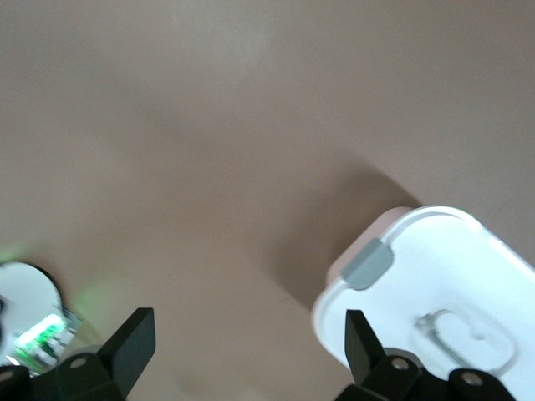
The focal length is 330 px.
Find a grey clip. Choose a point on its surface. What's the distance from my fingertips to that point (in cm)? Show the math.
Where the fingertips would meet: at (249, 326), depth: about 16.4 cm
Grey clip: at (369, 264), depth: about 37.8 cm
Forward = object depth - fingertip depth = 37.8 - 16.4 = 21.4 cm
Right of the fingertips: about 12.6 cm
Down from the fingertips: about 0.8 cm
Total distance = sqrt(forward^2 + right^2 + down^2) = sqrt(21.4^2 + 12.6^2 + 0.8^2) = 24.8 cm
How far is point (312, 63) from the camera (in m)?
0.48
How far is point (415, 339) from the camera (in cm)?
40.3
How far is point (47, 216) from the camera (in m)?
0.59
